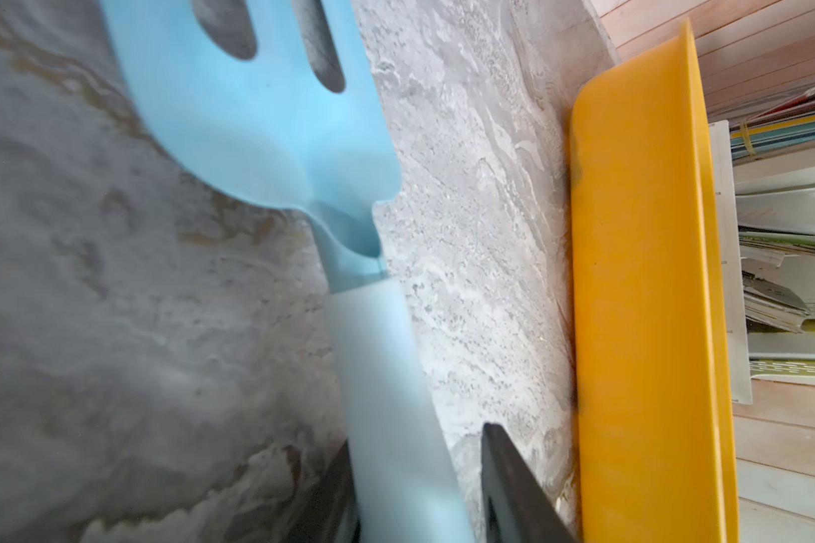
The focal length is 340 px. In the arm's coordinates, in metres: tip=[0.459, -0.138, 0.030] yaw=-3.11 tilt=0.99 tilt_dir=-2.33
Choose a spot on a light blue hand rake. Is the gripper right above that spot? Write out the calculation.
Light blue hand rake: pixel (252, 105)
Where the gripper would land: (386, 424)
Offset right in the image ≈ -0.050 m
Offset up in the image ≈ 0.076 m
Image right, in the arm's axes = (cos(yaw), sin(yaw)) = (cos(-3.11), sin(-3.11)) = (-1.000, -0.032)
Image up, in the arm's axes = (-sin(yaw), cos(yaw)) = (0.032, -1.000)
Move = offset right * image right + offset up * image up = -0.050 * (-1.000, -0.032) + 0.076 * (0.032, -1.000) = (0.052, -0.074) m
New position = tip + move = (0.459, -0.138) + (0.052, -0.074) = (0.511, -0.212) m
Length of the move = sqrt(0.052^2 + (-0.074)^2) = 0.090 m
Lined up (within 0.02 m)? 0.090 >= 0.02, so no
